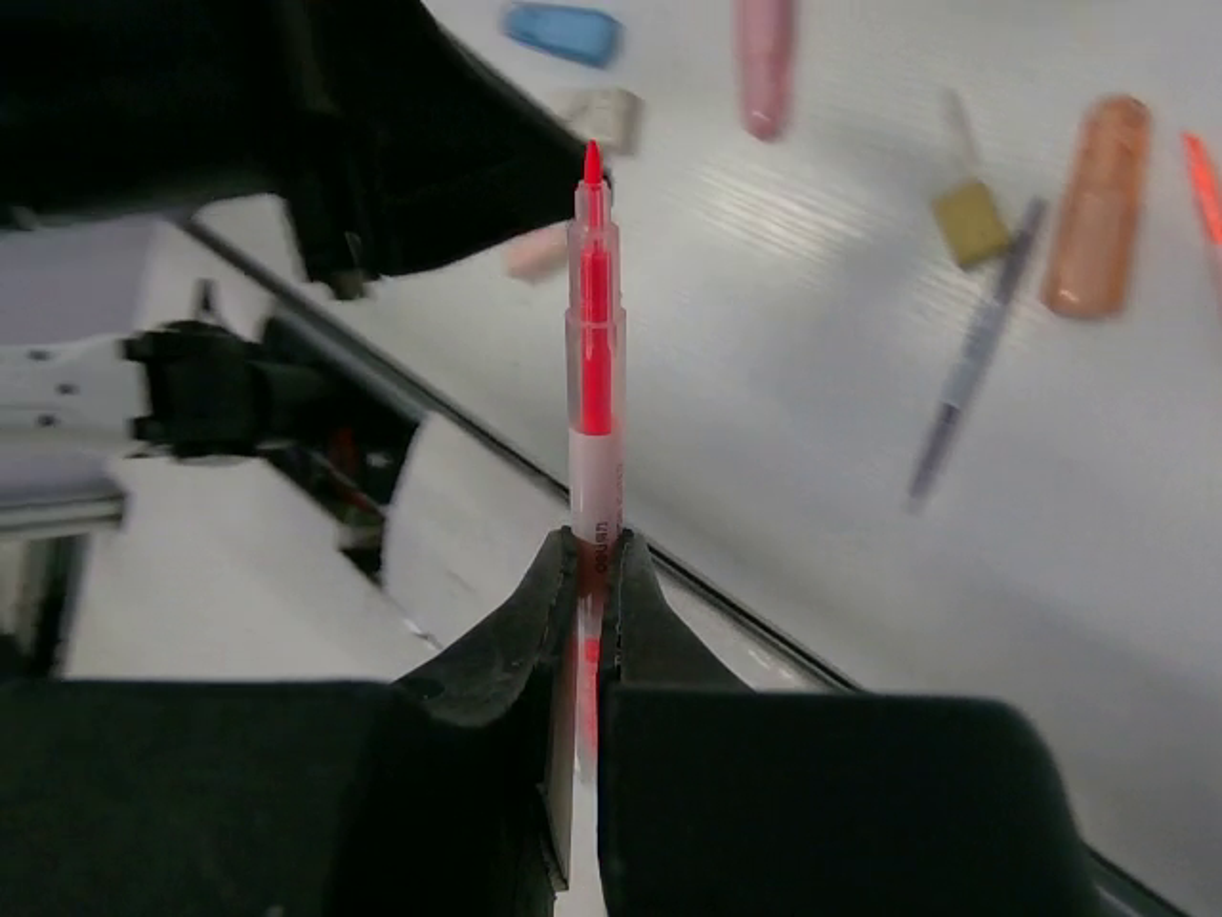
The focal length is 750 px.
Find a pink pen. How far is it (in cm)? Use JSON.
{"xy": [766, 62], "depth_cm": 36.9}
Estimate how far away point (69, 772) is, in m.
0.032
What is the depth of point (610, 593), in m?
0.111
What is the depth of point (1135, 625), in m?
0.302
